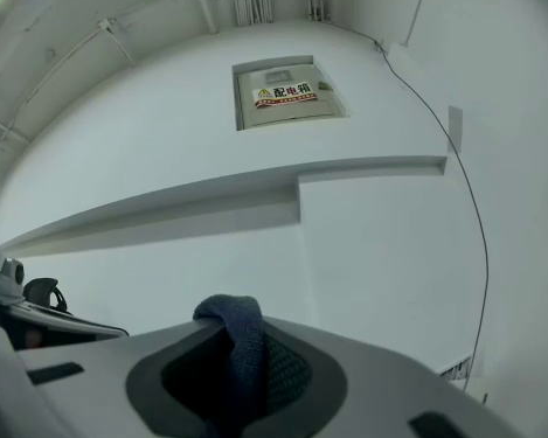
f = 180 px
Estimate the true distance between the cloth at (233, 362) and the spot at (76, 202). Somewhere around 113 centimetres.
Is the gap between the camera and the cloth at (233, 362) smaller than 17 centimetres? yep
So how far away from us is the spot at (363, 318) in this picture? I'd say 49 centimetres.
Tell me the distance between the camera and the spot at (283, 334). 8 centimetres or so.
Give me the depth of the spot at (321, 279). Roughly 52 centimetres.
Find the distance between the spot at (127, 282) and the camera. The camera is 61 centimetres from the spot at (127, 282).
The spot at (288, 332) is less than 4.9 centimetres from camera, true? nope
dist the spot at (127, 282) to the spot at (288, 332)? About 89 centimetres.
